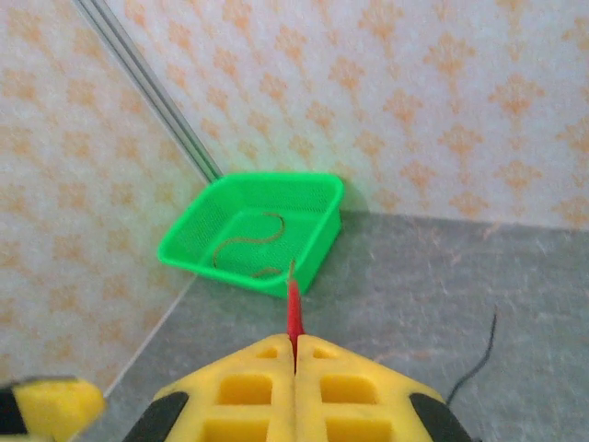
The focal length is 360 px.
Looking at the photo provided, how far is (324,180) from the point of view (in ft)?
2.249

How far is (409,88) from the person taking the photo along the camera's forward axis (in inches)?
19.26

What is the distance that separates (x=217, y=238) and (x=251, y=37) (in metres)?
0.460

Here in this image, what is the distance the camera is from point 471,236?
1.903 ft

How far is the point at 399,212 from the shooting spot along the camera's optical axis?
0.676 m

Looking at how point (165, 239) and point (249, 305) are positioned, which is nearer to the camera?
point (249, 305)

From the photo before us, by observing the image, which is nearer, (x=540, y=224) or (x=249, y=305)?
(x=540, y=224)

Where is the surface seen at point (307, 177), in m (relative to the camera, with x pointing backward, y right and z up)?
(-0.714, 0.019, 0.081)

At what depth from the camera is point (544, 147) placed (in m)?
0.458

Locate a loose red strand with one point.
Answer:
[241, 241]

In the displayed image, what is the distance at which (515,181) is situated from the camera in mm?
512

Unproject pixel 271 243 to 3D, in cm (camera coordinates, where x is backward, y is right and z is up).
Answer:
(-76.2, -5.6, -5.4)

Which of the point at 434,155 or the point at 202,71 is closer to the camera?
the point at 434,155

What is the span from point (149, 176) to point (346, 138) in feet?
1.426

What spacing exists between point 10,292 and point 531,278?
806 mm

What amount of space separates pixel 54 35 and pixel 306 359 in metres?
0.761

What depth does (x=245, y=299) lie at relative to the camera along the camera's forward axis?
2.243ft

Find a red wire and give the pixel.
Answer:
(293, 308)

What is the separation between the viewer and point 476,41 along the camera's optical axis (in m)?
0.407
